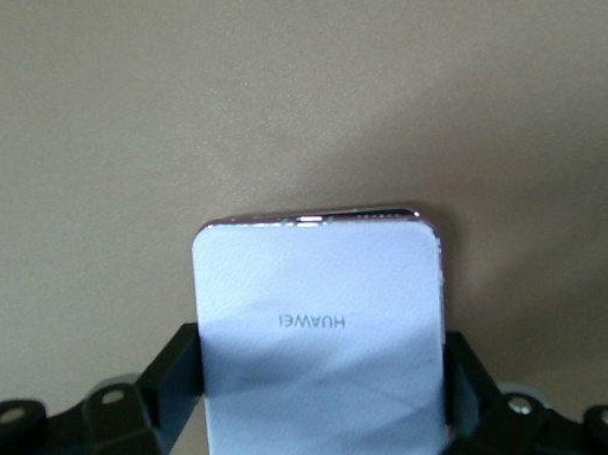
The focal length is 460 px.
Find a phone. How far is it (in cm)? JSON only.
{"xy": [322, 316], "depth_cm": 14.4}
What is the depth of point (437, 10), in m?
0.145
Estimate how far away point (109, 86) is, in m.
0.160
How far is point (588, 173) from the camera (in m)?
0.141
